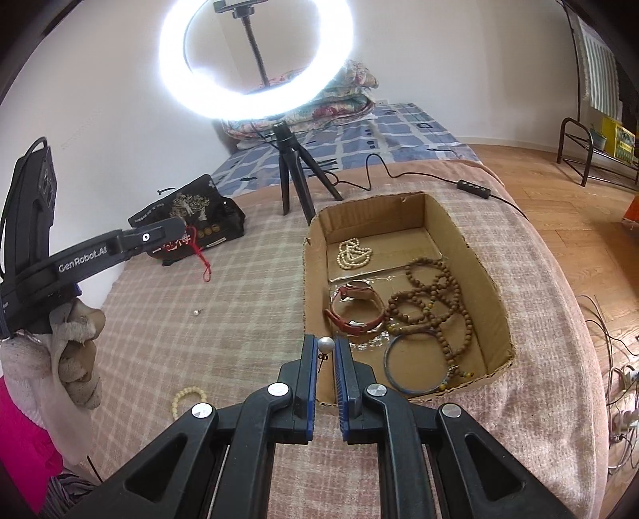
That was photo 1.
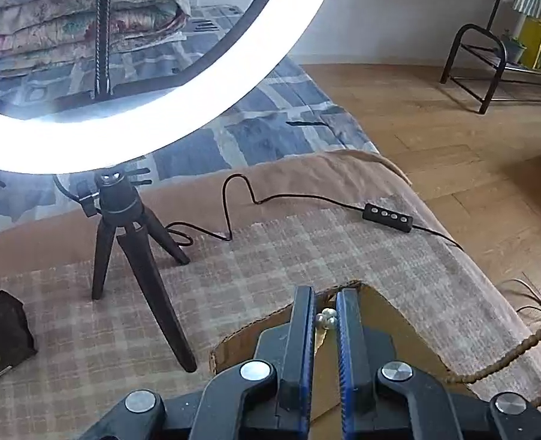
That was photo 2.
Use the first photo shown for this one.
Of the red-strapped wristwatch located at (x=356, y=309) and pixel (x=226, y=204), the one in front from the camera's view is the red-strapped wristwatch located at (x=356, y=309).
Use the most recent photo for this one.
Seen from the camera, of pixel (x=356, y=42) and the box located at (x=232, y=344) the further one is pixel (x=356, y=42).
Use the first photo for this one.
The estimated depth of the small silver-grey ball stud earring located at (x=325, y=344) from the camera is twelve centimetres.
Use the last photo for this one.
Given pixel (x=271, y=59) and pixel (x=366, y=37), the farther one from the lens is pixel (x=366, y=37).
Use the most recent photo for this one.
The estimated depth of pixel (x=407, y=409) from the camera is seven centimetres.
